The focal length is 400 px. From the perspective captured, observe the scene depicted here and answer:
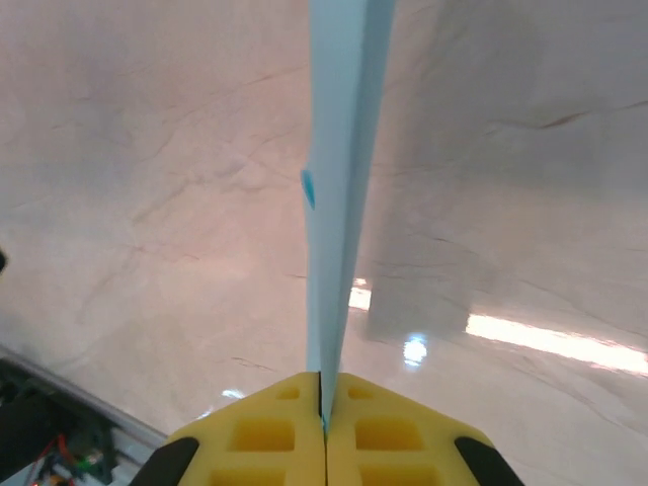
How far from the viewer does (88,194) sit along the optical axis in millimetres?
284

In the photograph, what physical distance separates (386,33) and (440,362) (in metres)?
0.143

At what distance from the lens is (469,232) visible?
16.0 centimetres

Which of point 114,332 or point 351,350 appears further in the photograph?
point 114,332

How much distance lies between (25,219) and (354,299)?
0.309m

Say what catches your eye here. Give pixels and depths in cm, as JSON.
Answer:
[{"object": "folded paper", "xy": [339, 172], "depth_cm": 18.2}]

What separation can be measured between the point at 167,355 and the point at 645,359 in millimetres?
270

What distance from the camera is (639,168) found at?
12.9cm

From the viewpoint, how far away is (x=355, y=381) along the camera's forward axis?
0.273 feet

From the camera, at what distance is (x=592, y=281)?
0.143 m

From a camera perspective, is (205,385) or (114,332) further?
(114,332)

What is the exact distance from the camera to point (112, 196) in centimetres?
27.0

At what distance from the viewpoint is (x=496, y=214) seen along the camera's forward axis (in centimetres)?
15.3

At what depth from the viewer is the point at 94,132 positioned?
263 mm

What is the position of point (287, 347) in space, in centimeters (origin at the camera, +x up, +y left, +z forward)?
(-5.8, 1.8, 22.5)

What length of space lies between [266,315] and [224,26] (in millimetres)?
151

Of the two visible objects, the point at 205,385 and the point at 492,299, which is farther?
the point at 205,385

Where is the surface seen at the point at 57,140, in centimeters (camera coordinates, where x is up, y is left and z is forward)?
(7.6, 19.0, 28.6)
